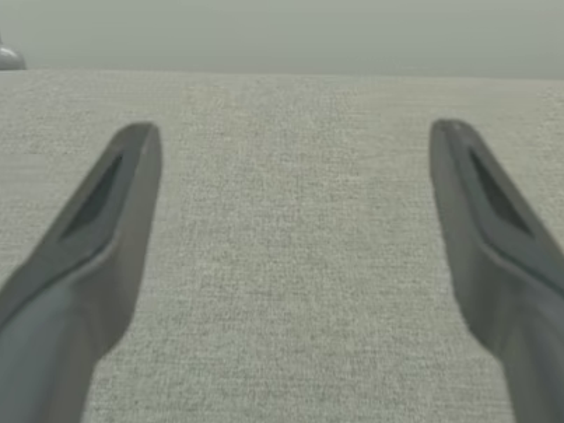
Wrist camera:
The camera is separated from the point at 524,83 by 44.7 centimetres.
The camera is separated from the point at 94,283 by 7.9 centimetres.
The point at 529,293 appears at a camera distance of 7.6 centimetres.
